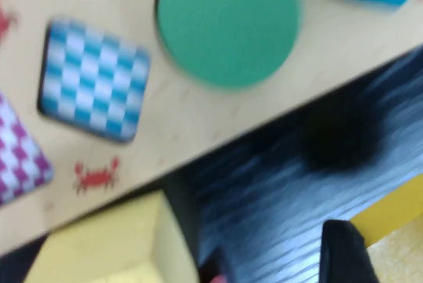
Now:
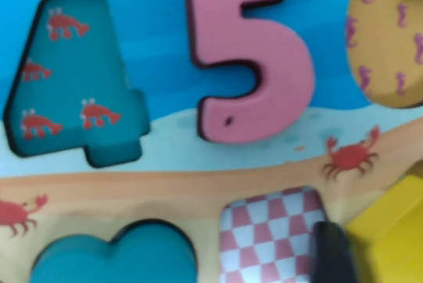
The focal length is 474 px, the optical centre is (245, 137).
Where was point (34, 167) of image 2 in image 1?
out of view
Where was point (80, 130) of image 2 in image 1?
out of view
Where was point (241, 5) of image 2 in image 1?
out of view
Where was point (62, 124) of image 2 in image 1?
out of view
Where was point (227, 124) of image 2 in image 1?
out of view
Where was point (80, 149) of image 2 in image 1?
out of view
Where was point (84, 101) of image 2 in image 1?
out of view
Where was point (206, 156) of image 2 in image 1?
out of view
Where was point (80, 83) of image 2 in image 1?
out of view
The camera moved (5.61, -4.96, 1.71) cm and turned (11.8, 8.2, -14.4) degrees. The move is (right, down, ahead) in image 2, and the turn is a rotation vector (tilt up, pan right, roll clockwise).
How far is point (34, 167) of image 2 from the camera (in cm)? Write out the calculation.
In image 1: out of view, so can't triangulate
Depth ≈ 10.9 cm
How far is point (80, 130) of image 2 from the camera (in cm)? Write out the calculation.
In image 1: out of view, so can't triangulate
Depth ≈ 11.3 cm
